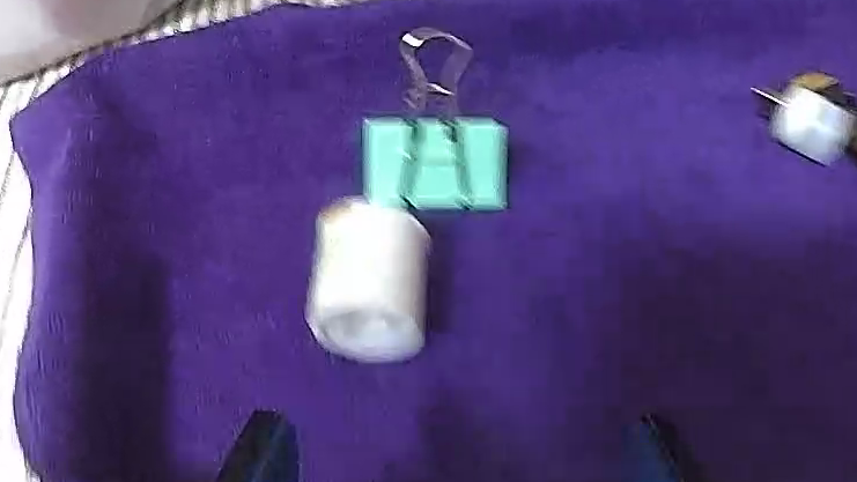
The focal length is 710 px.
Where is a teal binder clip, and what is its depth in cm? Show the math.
Location: (425, 161)
Edge pixels: (366, 120), (492, 120)
Apparent size = 492 − 366 = 126 px
True size ≈ 3.9 cm
Depth = focal length × true size ÷ apparent size = 710 × 3.9 ÷ 126 = 22.0 cm
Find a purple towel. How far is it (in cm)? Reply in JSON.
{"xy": [855, 364], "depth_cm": 19.6}
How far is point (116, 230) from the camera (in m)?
0.195
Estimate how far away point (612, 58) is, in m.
0.263
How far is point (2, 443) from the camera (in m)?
0.175
